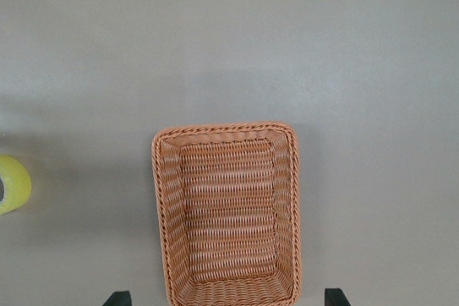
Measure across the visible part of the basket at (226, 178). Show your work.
Actual size ≈ 24.1 cm
Opposite edges: (160, 222), (298, 213)
Apparent size = √((298 - 160)² + (222 - 213)²) = 138 px
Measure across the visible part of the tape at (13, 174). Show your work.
Actual size ≈ 10.5 cm
Opposite edges: (4, 155), (4, 213)
Apparent size = 213 - 155 = 58 px
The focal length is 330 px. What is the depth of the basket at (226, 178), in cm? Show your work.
Distance from the camera = focal length · actual size / apparent size = 330 · 24.1 / 138 = 57.6 cm
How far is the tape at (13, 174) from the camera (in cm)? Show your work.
Distance from the camera = focal length · actual size / apparent size = 330 · 10.5 / 58 = 59.7 cm
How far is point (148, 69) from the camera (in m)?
0.580
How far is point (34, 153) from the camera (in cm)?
60.5
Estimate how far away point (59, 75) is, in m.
0.580
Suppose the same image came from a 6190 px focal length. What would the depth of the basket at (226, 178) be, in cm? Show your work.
Distance from the camera = focal length · actual size / apparent size = 6190 · 24.1 / 138 = 1081.0 cm
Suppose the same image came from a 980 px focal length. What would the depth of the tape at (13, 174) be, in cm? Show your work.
Distance from the camera = focal length · actual size / apparent size = 980 · 10.5 / 58 = 177.4 cm
